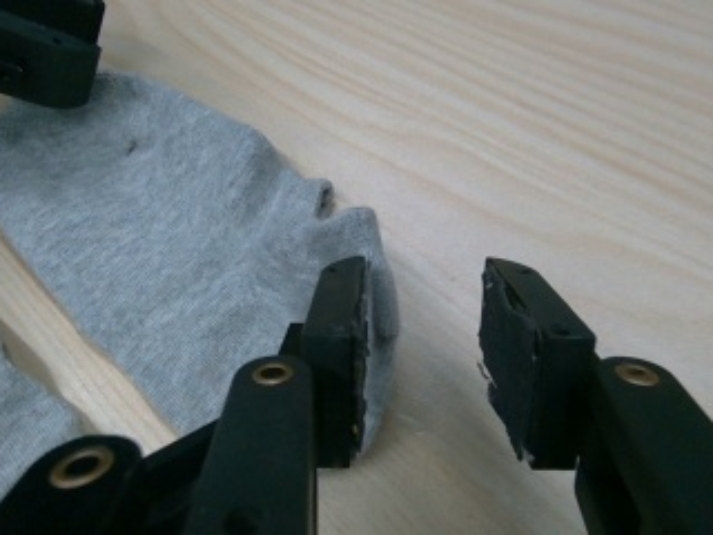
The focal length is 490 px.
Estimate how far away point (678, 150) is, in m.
0.154
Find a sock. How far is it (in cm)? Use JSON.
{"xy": [174, 235], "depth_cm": 15.0}
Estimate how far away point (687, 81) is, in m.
0.168
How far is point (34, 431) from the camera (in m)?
0.126
